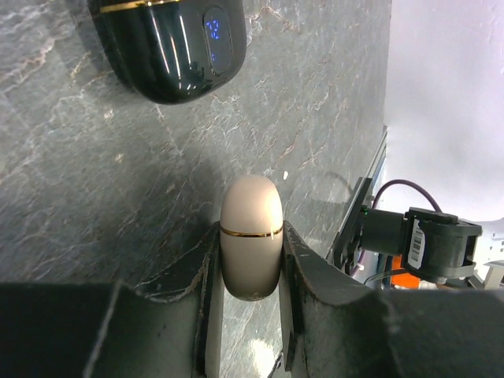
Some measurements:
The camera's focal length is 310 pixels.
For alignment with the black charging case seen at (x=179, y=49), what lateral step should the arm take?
20mm to the left.
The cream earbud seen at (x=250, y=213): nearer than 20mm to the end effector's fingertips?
No.
